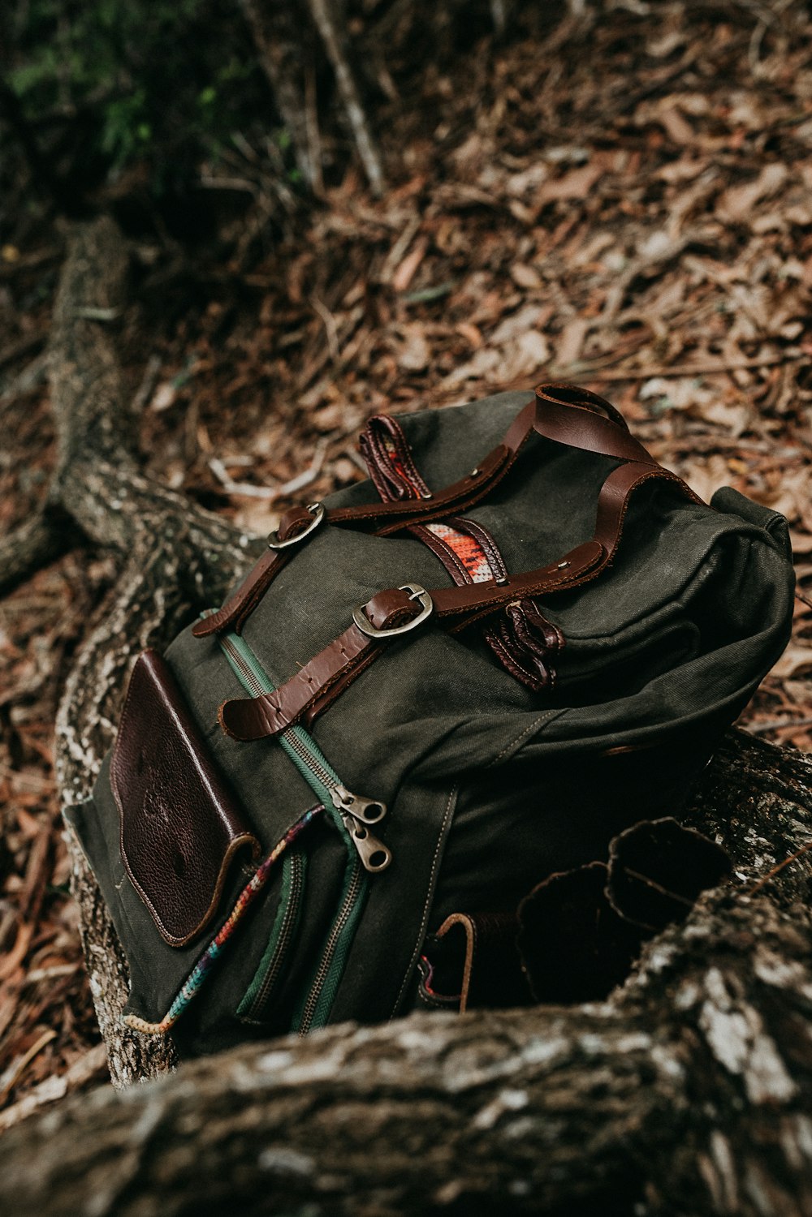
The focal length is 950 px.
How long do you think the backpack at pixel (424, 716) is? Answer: 0.417 metres
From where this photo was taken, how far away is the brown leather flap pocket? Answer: 0.506 metres
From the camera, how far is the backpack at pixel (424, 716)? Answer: 0.481 metres
